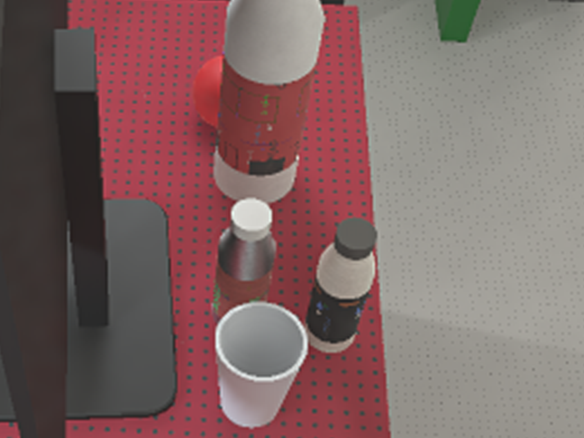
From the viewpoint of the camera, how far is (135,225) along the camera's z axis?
2.983 feet

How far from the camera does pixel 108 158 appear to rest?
0.97 metres

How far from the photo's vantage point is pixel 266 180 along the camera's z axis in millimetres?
927

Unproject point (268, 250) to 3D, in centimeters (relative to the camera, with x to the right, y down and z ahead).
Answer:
(-1.9, 2.4, 79.2)

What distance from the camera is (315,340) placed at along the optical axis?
85.6 centimetres

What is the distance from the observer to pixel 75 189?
70.1 cm

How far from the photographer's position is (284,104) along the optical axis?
2.810 feet

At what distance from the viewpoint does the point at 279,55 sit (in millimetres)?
812

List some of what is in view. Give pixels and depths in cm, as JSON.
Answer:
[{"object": "cup", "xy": [259, 353], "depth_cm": 81.3}]

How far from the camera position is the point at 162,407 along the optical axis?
0.80 meters
